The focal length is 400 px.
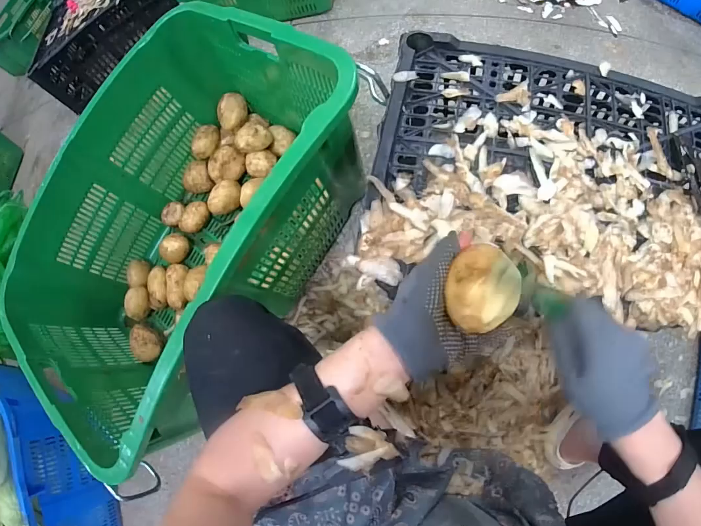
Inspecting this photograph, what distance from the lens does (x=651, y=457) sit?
0.735ft

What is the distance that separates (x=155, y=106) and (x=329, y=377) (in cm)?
69.5

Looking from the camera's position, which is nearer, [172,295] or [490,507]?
[490,507]

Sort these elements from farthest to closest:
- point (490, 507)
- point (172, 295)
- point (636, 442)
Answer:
point (172, 295)
point (490, 507)
point (636, 442)

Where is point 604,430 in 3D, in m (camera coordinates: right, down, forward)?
(0.194, 0.134, 0.251)

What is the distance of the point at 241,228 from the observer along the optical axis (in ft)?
1.395

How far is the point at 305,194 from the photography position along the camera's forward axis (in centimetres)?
54.8

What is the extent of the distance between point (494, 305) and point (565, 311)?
0.056 meters

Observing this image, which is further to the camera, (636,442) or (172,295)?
(172,295)

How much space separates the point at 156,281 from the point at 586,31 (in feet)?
3.900

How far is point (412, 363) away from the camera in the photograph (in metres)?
0.296

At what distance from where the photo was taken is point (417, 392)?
662mm

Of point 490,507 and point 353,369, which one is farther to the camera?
point 490,507

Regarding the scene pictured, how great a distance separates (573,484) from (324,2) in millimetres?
1273

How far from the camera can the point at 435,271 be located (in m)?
0.304

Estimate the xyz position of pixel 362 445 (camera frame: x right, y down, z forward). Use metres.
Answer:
(0.004, 0.139, 0.289)

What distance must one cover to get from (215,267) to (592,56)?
0.948 meters

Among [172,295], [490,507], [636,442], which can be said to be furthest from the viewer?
[172,295]

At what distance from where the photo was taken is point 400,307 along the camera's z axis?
300 millimetres

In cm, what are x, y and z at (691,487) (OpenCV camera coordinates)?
(26.0, 18.4, 19.7)

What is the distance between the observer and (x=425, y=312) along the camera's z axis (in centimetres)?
29.6

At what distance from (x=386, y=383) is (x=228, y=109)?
2.282 feet

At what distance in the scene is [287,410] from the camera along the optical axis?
28.7 cm
